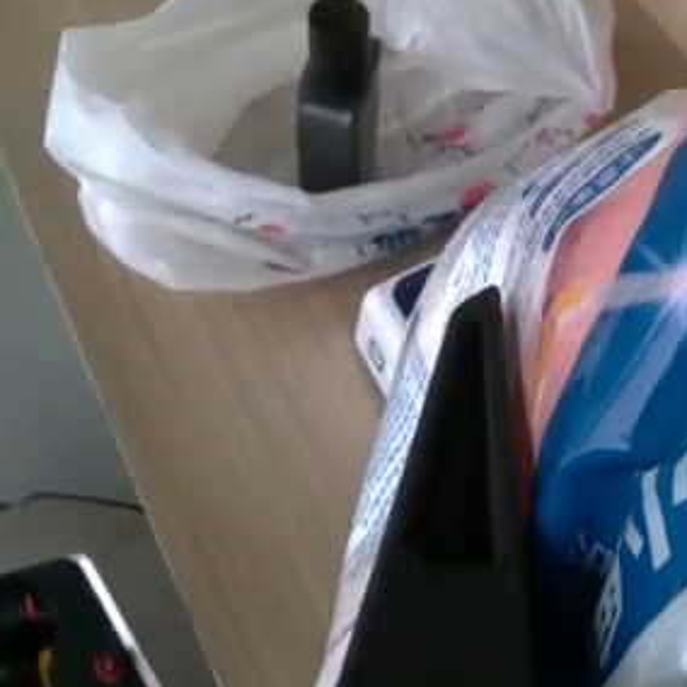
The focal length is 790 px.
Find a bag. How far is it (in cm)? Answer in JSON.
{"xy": [509, 15], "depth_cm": 49.0}
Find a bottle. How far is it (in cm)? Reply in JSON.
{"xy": [337, 88], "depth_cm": 41.3}
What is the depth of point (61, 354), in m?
1.178
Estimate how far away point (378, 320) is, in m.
0.414
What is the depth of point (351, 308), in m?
0.473
